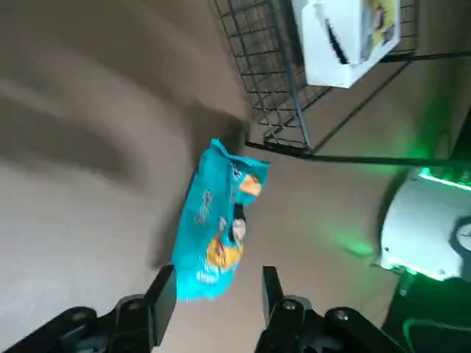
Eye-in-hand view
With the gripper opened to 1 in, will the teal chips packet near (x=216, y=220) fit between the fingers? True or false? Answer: False
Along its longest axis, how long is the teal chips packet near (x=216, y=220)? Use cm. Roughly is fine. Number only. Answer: 11
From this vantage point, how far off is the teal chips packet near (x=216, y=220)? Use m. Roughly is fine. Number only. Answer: 0.20
